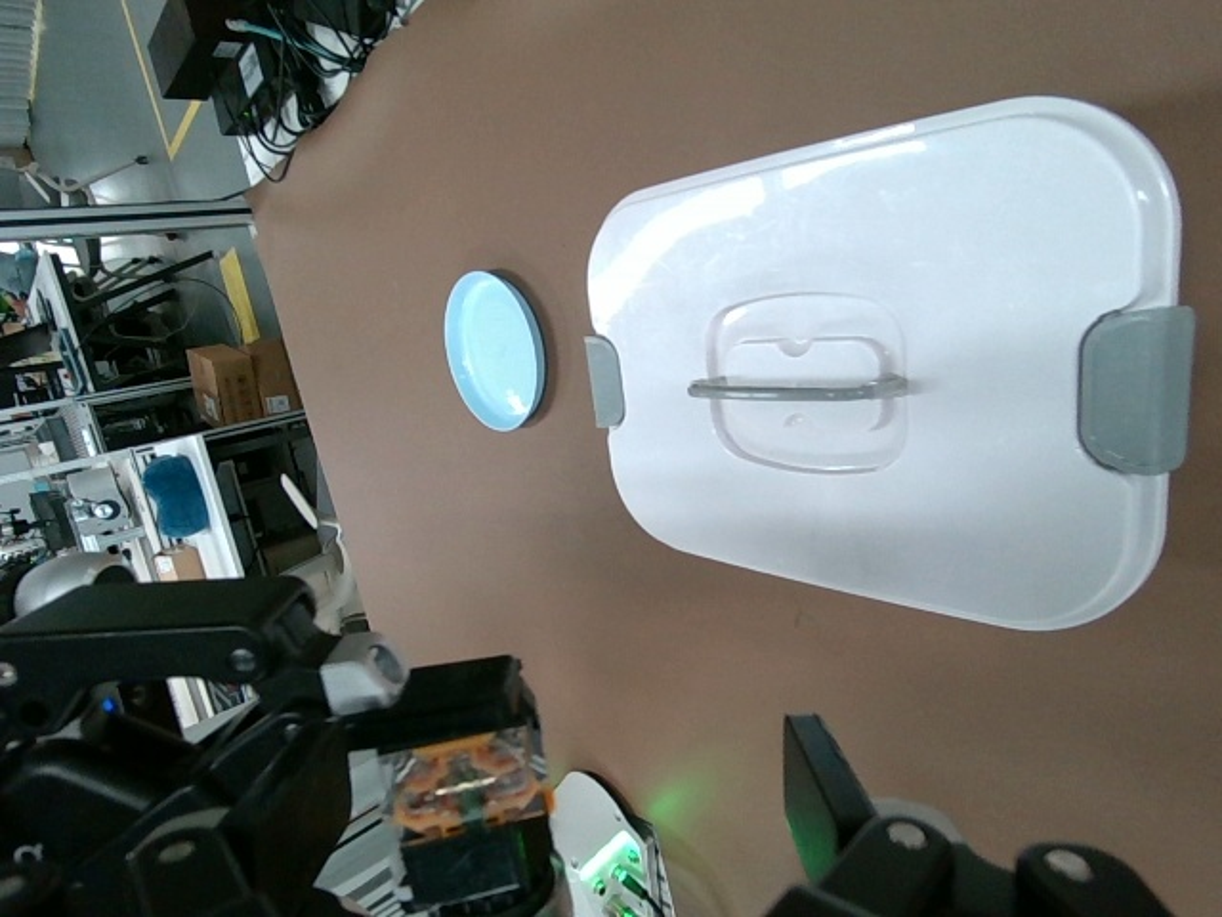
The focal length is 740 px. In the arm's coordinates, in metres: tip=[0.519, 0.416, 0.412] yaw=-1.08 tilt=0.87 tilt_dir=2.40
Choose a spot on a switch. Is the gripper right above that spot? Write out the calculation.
Switch: at (459, 795)
Spot straight below the gripper: (1018, 451)
Error right in the picture ≈ -0.013 m
Error up in the picture ≈ -0.014 m
Picture right, in the arm's axes = (cos(yaw), sin(yaw)) = (cos(-1.08), sin(-1.08)) = (0.471, -0.882)
Picture up, in the arm's axes = (-sin(yaw), cos(yaw)) = (0.882, 0.471)
Move = error right · picture right + error up · picture up = -0.013 · (0.471, -0.882) + (-0.014) · (0.882, 0.471) = (-0.018, 0.005) m
Target = tip + move = (0.519, 0.416) + (-0.018, 0.005) = (0.501, 0.421) m
Length of the move = √((-0.018)² + 0.005²) = 0.019 m
Lined up (within 0.02 m)? 0.019 < 0.02, so yes
